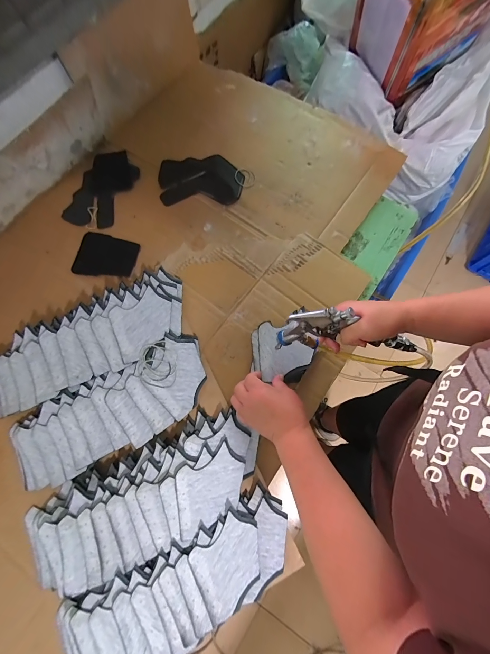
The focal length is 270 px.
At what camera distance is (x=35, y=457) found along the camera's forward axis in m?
0.447

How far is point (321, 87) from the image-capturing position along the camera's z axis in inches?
30.65

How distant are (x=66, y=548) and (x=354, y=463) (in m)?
0.619

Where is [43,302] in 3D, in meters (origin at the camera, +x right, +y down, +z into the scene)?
(-0.407, -0.049, 0.547)

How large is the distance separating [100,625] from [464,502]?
0.507 metres

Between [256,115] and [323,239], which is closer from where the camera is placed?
[323,239]

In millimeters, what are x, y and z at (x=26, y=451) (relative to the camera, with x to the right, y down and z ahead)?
(-368, 209, 454)

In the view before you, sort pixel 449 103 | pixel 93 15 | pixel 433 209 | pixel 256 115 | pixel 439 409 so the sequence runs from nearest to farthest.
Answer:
pixel 439 409
pixel 93 15
pixel 256 115
pixel 449 103
pixel 433 209

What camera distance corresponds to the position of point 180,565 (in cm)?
40.1

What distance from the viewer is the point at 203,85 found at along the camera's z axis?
2.259ft

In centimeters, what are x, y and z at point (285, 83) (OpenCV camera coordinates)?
(14.9, -88.6, 98.7)

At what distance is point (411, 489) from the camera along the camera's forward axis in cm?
22.5

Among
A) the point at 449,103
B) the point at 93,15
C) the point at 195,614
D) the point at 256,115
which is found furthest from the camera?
the point at 449,103

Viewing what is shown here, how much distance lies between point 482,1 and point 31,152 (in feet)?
3.110

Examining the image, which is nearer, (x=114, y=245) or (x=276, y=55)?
(x=114, y=245)

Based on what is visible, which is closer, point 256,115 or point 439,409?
point 439,409

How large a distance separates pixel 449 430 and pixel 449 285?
4.656ft

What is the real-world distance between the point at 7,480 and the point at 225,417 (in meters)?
0.383

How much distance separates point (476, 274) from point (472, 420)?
1576mm

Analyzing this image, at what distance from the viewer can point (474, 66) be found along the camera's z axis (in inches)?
27.62

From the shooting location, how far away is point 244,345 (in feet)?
1.698

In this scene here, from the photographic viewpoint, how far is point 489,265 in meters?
1.310

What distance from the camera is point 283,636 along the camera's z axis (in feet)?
3.303
